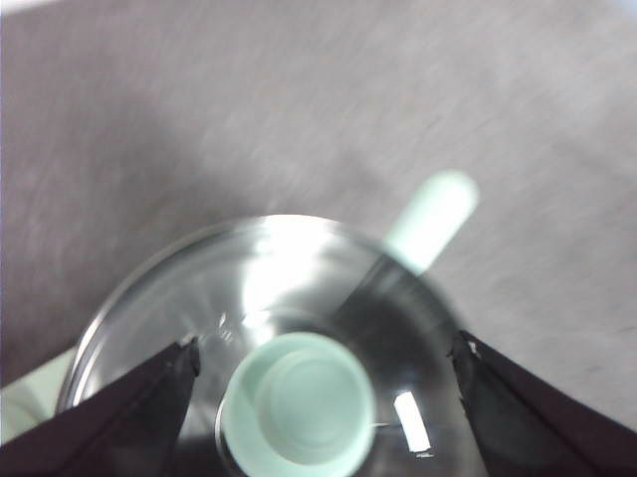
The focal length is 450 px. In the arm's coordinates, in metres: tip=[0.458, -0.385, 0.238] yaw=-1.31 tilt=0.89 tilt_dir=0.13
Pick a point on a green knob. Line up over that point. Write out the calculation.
Green knob: at (297, 403)
Going straight down, the gripper lands at: (321, 362)
Error right in the image: about -0.006 m
Error up in the image: about -0.012 m
Image right, in the arm's axes = (cos(yaw), sin(yaw)) = (cos(-1.31), sin(-1.31)) = (0.258, -0.966)
Image up, in the arm's axes = (-sin(yaw), cos(yaw)) = (0.966, 0.258)
Move = error right * image right + error up * image up = -0.006 * (0.258, -0.966) + (-0.012) * (0.966, 0.258) = (-0.013, 0.003) m
Goal = tip + move = (0.458, -0.385) + (-0.013, 0.003) = (0.445, -0.382) m
Length of the move = sqrt((-0.013)^2 + 0.003^2) = 0.013 m
Lined up to begin with (within 0.02 m)? 0.013 < 0.02, so yes
